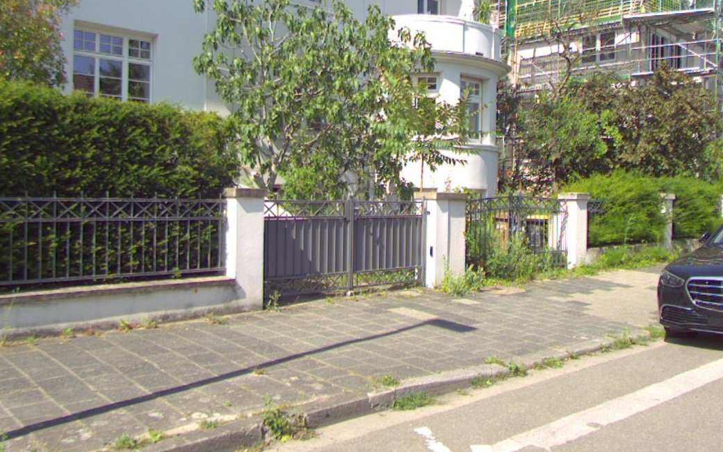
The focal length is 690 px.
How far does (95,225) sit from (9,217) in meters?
0.87

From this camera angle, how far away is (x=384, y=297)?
907 centimetres

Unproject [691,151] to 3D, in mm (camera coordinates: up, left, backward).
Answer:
(2199, -10067, -21319)

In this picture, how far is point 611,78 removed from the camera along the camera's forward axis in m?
24.9

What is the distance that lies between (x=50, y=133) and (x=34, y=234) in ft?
3.15

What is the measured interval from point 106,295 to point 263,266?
199cm

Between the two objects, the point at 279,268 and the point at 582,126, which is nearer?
the point at 279,268

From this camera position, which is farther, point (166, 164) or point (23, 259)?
point (166, 164)

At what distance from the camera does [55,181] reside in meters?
6.64

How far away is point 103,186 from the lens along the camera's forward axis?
6998mm

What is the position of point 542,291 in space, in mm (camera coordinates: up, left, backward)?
(-916, -2660, -10300)

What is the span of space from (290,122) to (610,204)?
656 centimetres

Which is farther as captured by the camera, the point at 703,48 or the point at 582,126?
the point at 703,48

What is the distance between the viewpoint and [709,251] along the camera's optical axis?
310 inches

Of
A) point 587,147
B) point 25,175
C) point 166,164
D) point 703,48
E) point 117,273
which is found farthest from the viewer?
point 703,48

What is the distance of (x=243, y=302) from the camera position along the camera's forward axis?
7.86 metres

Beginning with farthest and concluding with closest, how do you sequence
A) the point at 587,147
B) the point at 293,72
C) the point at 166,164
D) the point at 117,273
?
1. the point at 587,147
2. the point at 293,72
3. the point at 166,164
4. the point at 117,273

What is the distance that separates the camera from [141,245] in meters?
7.31

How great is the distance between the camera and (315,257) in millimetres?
8787

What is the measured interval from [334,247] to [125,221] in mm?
2717

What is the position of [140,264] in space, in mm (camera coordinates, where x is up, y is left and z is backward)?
(-396, 2370, -7299)

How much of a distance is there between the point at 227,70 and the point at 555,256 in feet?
25.6

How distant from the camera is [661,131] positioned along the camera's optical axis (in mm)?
21202
